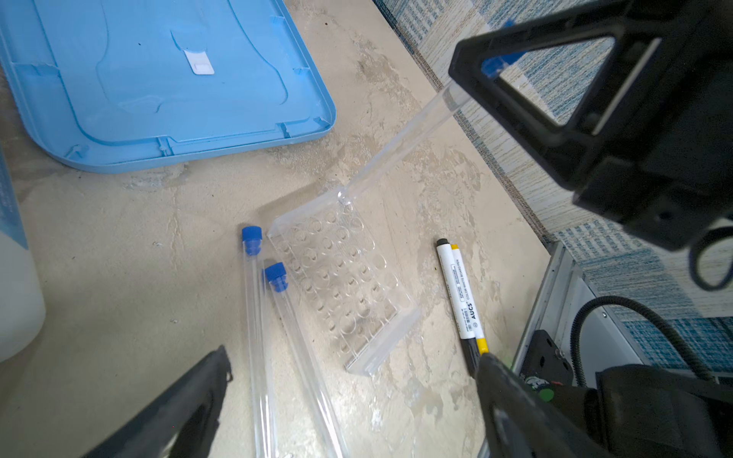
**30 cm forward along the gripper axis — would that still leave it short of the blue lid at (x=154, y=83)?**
Nope.

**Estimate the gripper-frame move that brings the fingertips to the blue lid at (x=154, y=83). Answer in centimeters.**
16.8 cm to the left, then 8.8 cm up, then 18.9 cm forward.

